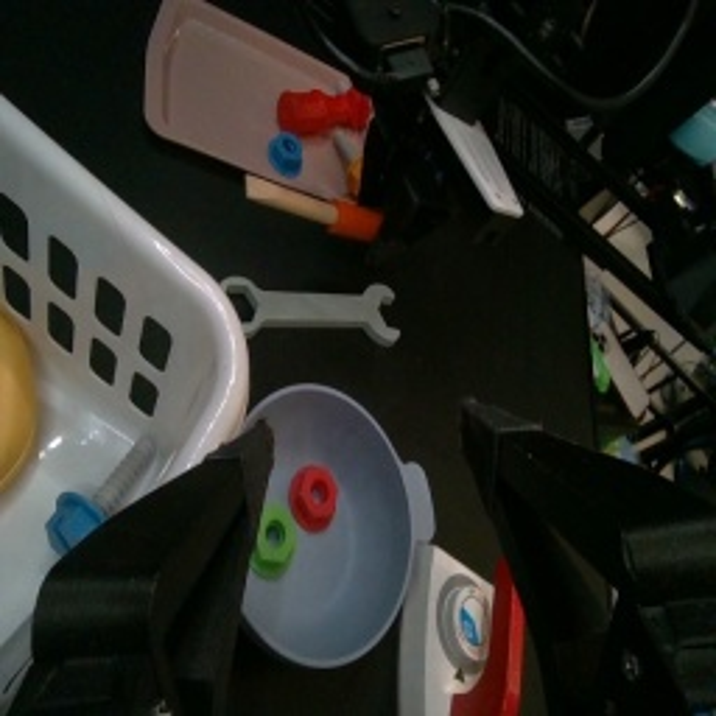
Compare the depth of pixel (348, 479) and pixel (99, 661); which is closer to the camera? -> pixel (99, 661)
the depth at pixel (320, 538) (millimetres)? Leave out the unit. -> 314
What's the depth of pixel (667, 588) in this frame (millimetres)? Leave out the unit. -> 71
